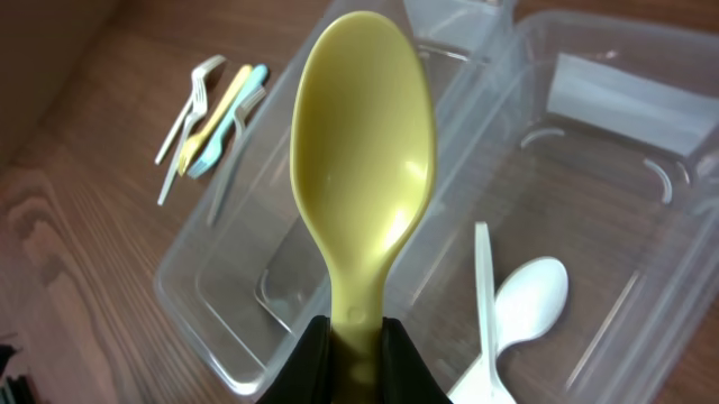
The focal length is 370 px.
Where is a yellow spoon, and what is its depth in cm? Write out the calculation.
Position in the image: (363, 152)
Edges: (299, 207), (425, 207)
Size in the image = 425 - 299 = 126 px
Actual size ≈ 3.0 cm
Distance from the camera = focal length * actual size / size in the image = 370 * 3.0 / 126 = 8.8 cm
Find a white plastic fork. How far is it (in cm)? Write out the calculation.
Position in the image: (200, 72)
Edges: (156, 164), (214, 55)
Size in the image = sqrt((214 - 156)^2 + (164 - 55)^2) = 123 px
Actual size ≈ 16.2 cm
Distance from the camera = focal length * actual size / size in the image = 370 * 16.2 / 123 = 48.7 cm
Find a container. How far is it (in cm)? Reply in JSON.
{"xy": [575, 95], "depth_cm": 24.1}
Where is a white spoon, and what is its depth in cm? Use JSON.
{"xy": [533, 292], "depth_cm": 24.7}
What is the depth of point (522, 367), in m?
0.240
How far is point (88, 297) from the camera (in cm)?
44.4
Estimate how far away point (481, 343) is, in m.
0.254
